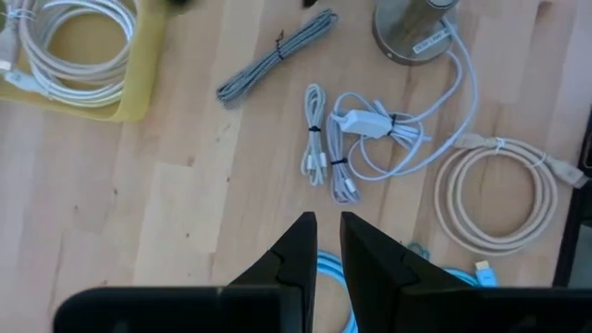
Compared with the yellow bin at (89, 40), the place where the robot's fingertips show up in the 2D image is lower.
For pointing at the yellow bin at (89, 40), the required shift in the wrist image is up.
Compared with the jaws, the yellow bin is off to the left.
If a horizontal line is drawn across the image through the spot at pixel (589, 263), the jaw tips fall above it.
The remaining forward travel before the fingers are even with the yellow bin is 286 millimeters.
